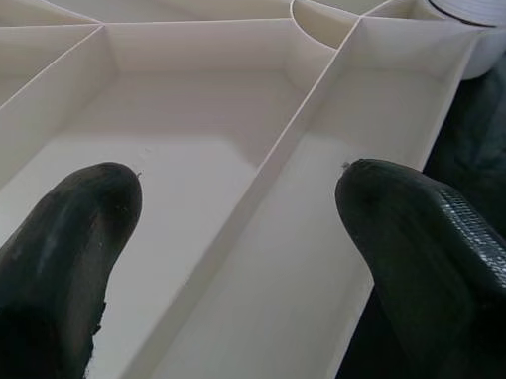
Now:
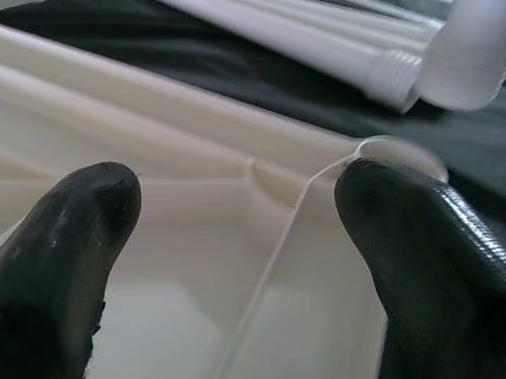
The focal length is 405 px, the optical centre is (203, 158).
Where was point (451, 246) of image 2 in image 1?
on the gripper
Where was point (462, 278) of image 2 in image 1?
on the gripper
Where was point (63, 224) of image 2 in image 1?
on the gripper
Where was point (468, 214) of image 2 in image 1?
on the gripper
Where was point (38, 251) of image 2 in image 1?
on the gripper
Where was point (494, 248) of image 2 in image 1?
on the gripper
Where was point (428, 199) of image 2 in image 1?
on the gripper
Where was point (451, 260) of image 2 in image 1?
on the gripper
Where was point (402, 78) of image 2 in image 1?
out of view
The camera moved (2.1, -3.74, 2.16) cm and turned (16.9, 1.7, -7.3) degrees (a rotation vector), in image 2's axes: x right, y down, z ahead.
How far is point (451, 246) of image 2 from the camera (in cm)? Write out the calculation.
Match in image 1: it moves with the camera, so can't triangulate
Depth by eye ~ 6.3 cm
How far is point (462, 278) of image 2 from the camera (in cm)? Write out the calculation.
Match in image 1: it moves with the camera, so can't triangulate
Depth by eye ~ 6.1 cm
